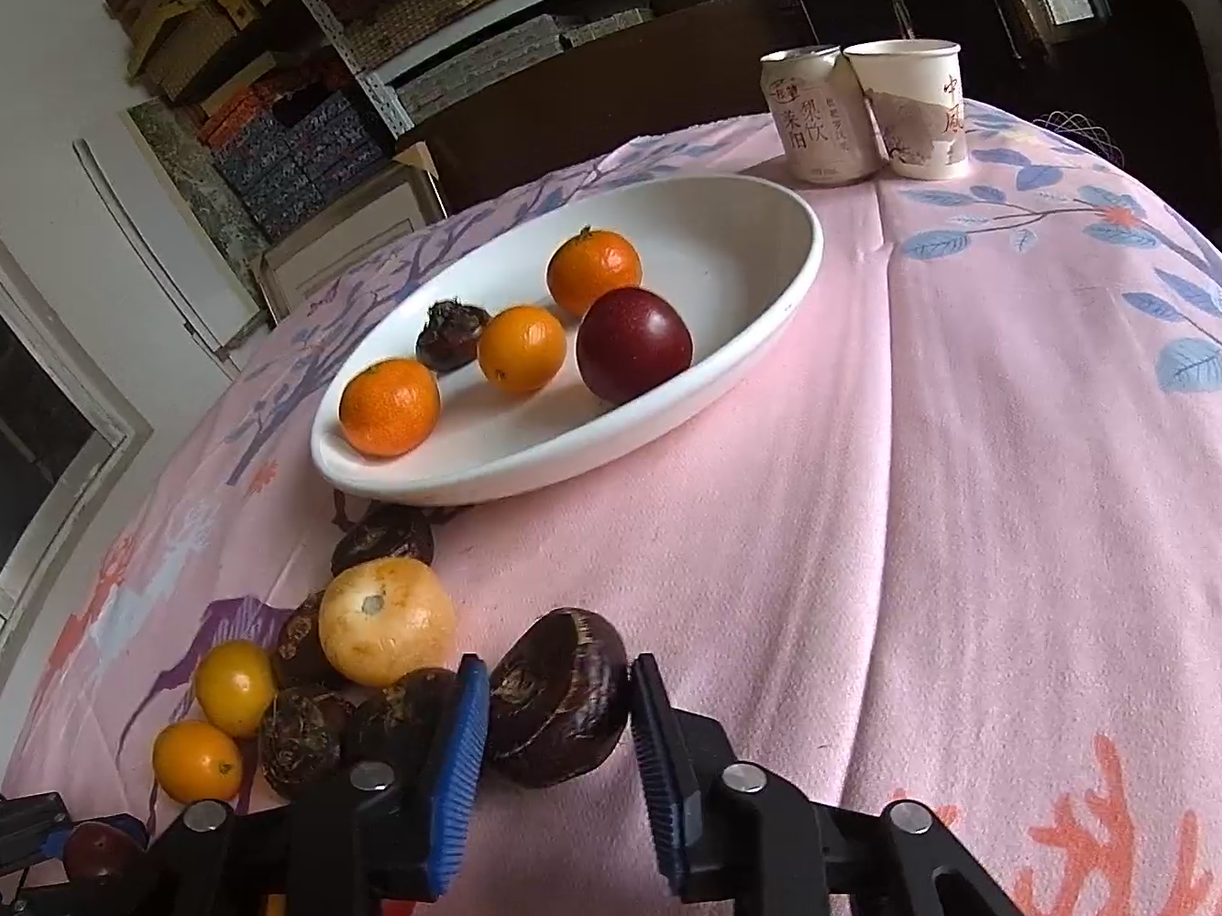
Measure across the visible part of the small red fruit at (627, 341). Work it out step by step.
True size ≈ 3.8 cm
Opposite edges: (579, 369), (678, 313)
Size in the image = √((678 − 579)² + (369 − 313)²) = 114 px
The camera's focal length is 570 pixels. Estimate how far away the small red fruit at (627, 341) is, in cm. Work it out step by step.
Depth = focal length × true size ÷ size in the image = 570 × 3.8 ÷ 114 = 19.0 cm
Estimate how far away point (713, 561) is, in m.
0.15
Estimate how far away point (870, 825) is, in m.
0.07
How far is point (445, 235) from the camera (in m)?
0.54
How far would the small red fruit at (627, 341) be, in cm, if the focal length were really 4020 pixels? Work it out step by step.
Depth = focal length × true size ÷ size in the image = 4020 × 3.8 ÷ 114 = 134.0 cm
